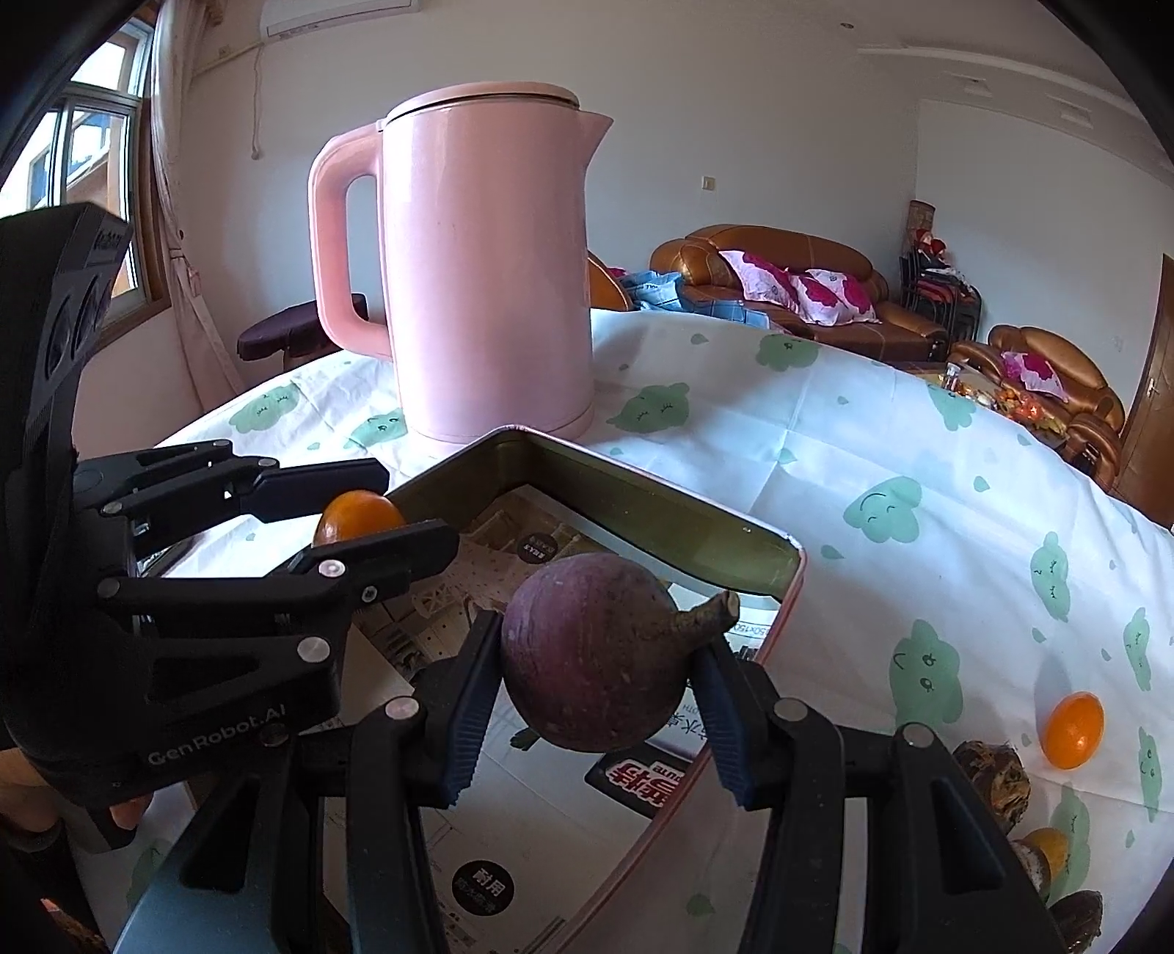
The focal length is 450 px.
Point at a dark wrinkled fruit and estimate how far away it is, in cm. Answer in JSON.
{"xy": [596, 643], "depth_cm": 9.2}
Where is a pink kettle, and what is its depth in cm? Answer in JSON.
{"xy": [478, 170], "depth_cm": 17.7}
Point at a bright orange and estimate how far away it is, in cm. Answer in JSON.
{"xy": [352, 514], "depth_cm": 12.7}
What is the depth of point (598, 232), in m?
2.183
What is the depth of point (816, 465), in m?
0.266
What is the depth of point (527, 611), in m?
0.101
